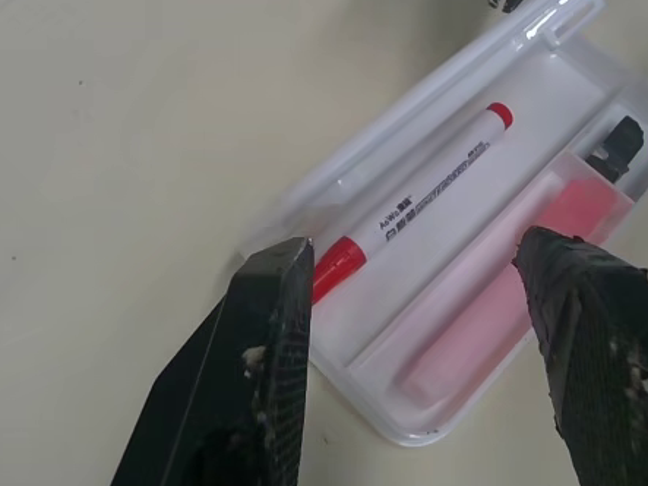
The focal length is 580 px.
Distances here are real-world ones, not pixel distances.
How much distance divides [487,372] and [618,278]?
0.135 meters

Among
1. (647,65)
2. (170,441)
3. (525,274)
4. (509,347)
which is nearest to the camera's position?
(170,441)

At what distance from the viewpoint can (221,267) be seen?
215 mm

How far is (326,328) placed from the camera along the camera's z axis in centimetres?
20.4

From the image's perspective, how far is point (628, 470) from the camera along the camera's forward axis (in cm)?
6.4

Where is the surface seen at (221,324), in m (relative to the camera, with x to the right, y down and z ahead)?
(-0.012, 0.010, 0.073)

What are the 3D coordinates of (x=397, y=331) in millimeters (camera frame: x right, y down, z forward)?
(26, 31, 206)

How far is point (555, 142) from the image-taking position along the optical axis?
244 millimetres

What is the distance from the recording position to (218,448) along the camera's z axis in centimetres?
6.1

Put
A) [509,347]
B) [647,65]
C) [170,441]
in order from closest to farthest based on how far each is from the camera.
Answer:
[170,441]
[509,347]
[647,65]

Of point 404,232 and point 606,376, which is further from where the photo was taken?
point 404,232

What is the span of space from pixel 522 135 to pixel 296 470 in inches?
7.90

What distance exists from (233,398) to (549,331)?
0.166ft

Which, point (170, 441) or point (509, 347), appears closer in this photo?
point (170, 441)

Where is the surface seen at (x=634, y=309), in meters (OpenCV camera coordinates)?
(0.038, 0.008, 0.068)

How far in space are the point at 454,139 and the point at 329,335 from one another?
3.89 inches

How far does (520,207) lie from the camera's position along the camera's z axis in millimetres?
231

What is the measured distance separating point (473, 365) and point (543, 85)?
0.447 ft

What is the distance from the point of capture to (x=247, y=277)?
0.266 feet

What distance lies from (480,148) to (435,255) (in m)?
0.053

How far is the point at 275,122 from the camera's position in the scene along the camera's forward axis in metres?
0.239

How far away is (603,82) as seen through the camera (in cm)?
25.8
